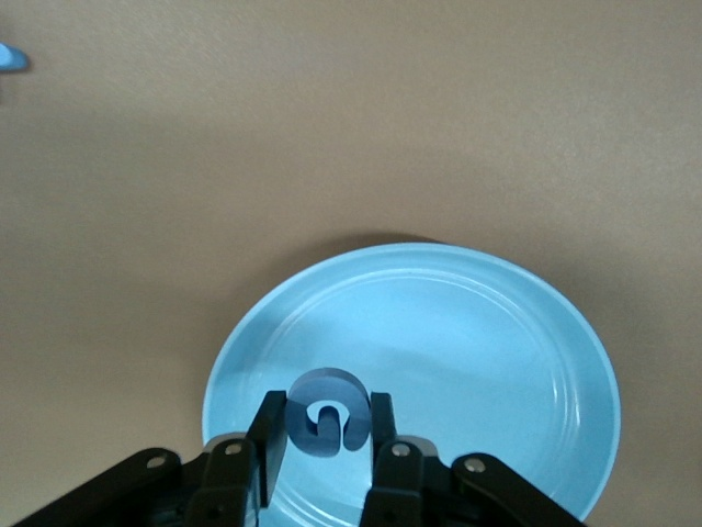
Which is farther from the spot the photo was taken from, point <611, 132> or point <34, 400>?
point <34, 400>

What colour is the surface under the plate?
Beige

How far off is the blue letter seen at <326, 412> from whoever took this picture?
~15.0 cm

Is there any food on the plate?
No, there's no food.

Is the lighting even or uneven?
Uneven

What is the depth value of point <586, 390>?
~20.2 cm

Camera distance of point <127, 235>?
~20.6 cm

